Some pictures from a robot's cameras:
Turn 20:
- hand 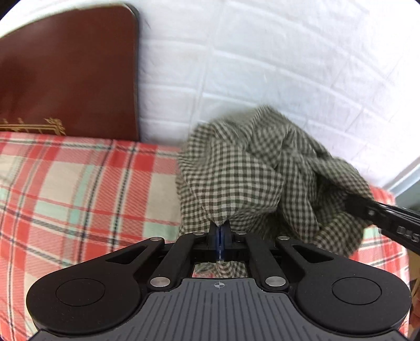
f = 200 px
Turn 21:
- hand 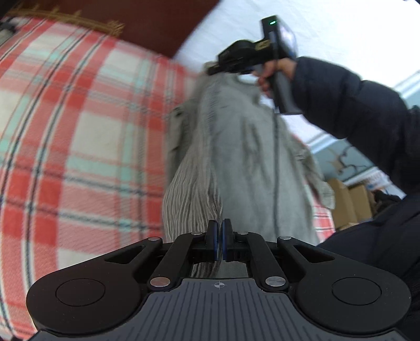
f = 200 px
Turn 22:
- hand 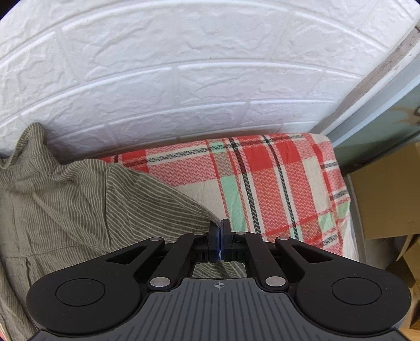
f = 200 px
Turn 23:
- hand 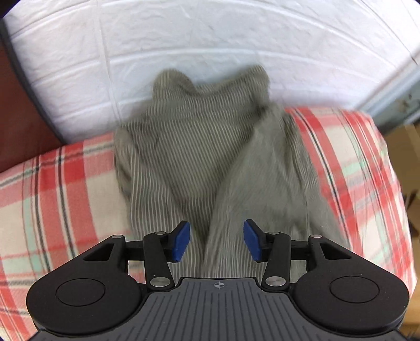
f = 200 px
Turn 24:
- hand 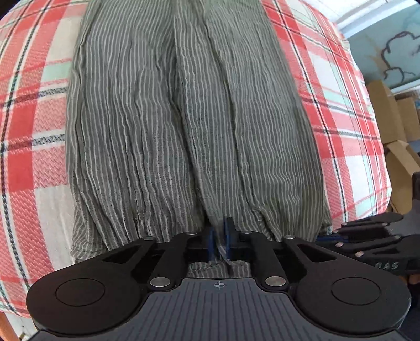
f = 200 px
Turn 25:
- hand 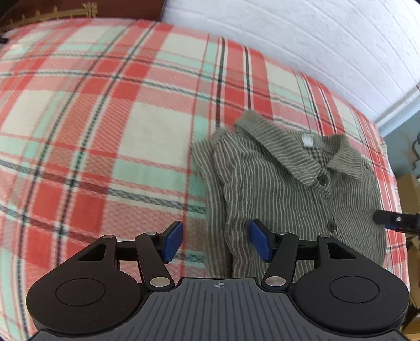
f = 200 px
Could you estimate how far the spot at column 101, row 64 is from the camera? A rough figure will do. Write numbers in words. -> Nine inches.
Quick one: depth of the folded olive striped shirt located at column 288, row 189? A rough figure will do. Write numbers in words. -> Eight inches.
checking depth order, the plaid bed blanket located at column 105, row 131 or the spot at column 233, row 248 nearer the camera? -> The spot at column 233, row 248.
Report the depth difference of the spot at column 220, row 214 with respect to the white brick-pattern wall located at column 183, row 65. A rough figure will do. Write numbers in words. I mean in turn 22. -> Two inches.
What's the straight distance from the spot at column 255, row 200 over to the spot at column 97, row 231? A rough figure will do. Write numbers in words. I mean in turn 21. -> Twelve inches.
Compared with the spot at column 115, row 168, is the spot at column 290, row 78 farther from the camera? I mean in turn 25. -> Yes.
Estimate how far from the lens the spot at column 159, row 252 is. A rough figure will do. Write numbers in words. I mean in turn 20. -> Three inches.
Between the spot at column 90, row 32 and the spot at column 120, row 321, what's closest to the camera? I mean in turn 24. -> The spot at column 120, row 321.
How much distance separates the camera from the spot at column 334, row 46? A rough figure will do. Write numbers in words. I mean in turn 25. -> Fourteen inches.
